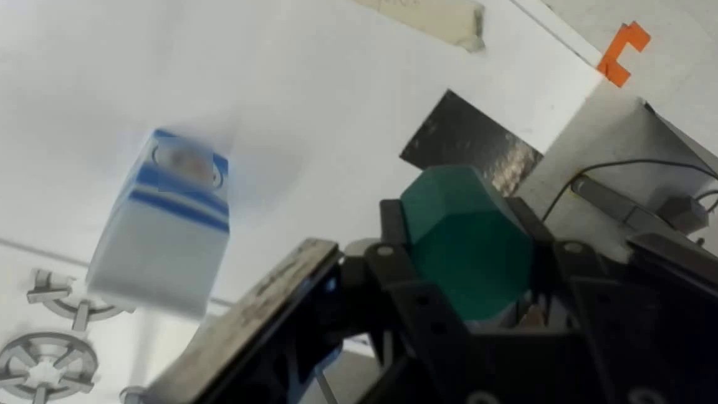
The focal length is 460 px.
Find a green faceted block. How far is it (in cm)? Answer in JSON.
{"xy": [469, 255], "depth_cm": 13.6}
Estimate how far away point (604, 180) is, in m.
1.44
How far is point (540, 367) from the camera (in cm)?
8.8
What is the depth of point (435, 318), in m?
0.09
